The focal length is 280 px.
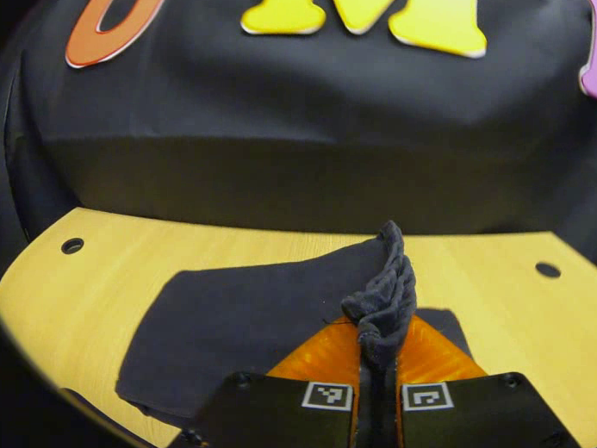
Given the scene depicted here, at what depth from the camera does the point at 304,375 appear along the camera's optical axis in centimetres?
8.1

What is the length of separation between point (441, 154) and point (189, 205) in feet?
1.348

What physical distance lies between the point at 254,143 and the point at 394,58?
0.770 feet

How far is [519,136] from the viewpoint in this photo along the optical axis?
308 mm

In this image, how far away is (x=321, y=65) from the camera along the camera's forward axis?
12.07 inches

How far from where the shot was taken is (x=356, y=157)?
37.2 centimetres

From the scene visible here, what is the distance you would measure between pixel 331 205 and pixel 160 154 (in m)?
0.290

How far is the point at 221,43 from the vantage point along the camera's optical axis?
300 mm

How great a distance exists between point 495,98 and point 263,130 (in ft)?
1.132

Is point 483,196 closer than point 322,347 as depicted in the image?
No

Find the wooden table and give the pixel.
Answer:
(576, 340)

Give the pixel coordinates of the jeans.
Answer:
[241,324]

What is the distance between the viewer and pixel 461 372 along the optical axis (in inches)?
2.62

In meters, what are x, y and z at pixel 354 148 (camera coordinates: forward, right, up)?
(0.365, 0.075, 0.119)

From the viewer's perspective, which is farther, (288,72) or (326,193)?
(326,193)

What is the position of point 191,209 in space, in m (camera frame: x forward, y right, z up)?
(0.450, -0.186, 0.022)

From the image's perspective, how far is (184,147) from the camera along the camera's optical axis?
0.380 metres

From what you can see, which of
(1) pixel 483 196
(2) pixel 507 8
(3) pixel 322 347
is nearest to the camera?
(3) pixel 322 347

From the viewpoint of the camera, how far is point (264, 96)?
1.122 ft
